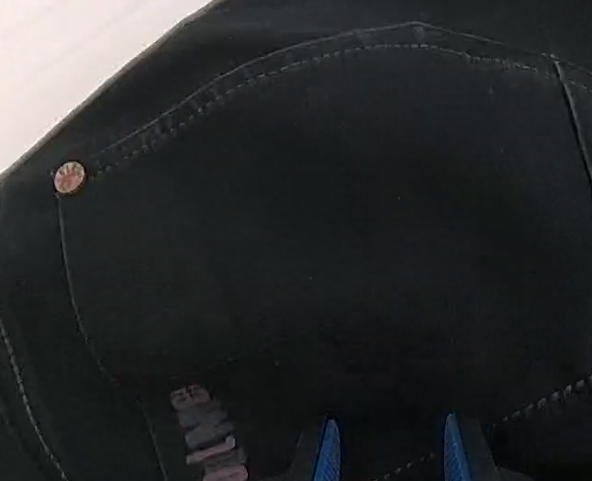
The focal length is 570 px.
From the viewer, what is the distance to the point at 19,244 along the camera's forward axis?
157 mm

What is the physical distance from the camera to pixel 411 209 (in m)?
0.134

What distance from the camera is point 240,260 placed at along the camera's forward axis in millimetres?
146

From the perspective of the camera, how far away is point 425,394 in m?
0.126

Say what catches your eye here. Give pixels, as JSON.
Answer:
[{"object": "pants", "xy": [406, 212]}]

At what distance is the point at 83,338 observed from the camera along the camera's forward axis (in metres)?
0.150

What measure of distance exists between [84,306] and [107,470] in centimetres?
4.6

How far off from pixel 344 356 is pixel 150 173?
0.236 ft

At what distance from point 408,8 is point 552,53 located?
0.042 metres

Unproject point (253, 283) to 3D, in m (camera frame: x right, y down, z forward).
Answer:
(-0.011, 0.011, 0.144)

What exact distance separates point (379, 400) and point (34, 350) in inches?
3.92

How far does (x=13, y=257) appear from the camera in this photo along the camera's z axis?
15.7 cm

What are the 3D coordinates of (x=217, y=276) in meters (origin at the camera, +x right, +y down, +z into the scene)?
(-0.020, 0.009, 0.146)

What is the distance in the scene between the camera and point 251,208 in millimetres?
148

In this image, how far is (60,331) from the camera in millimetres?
153
